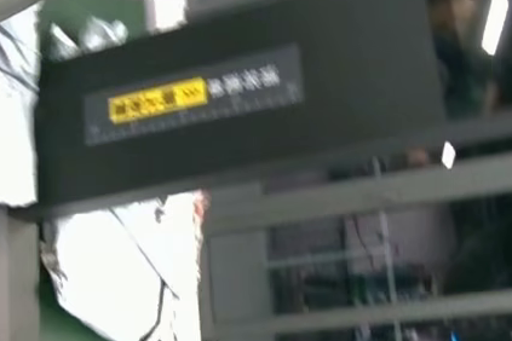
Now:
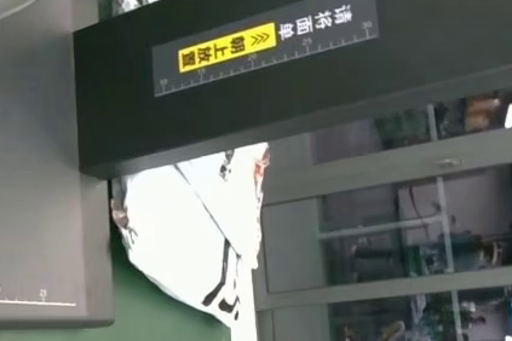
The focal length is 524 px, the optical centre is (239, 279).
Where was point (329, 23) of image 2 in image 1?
[256, 83]
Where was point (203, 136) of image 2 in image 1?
[135, 184]
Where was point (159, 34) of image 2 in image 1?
[92, 83]
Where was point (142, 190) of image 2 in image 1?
[74, 234]
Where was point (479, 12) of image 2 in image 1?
[394, 81]
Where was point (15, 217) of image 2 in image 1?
out of view
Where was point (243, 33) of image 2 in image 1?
[174, 86]
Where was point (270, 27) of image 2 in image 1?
[200, 82]
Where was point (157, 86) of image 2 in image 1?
[89, 134]
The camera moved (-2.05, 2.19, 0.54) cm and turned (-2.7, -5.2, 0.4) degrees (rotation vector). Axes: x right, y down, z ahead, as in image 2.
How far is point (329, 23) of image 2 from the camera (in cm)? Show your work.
Same point in image 1: (256, 83)
Lens distortion: small
With the camera's turn undone = (256, 83) rotated by (2.7, 5.2, -0.4) degrees = (303, 53)
Parallax in y = 53 - 23 = 30 px
Pixels from centre = 53 - 279 = -226 px
Depth = (focal length · move down - pixels from centre · move ahead) / parallax = (524 · 2.19 - (-226) · 0.54) / 30 = (1147.56 - (-122.04)) / 30 = 1269.6 / 30 = 42.3 cm
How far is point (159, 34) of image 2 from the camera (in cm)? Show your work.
Same point in image 1: (92, 83)
Lens distortion: small
With the camera's turn undone = (92, 83) rotated by (2.7, 5.2, -0.4) degrees = (138, 60)
Parallax in y = 60 - 34 = 26 px
Pixels from centre = 60 - 279 = -219 px
Depth = (focal length · move down - pixels from centre · move ahead) / parallax = (524 · 2.19 - (-219) · 0.54) / 26 = (1147.56 - (-118.26)) / 26 = 1265.82 / 26 = 48.7 cm
